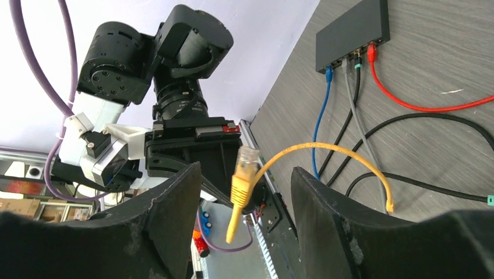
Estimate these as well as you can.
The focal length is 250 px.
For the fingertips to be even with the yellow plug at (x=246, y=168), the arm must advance 0.6 centimeters.
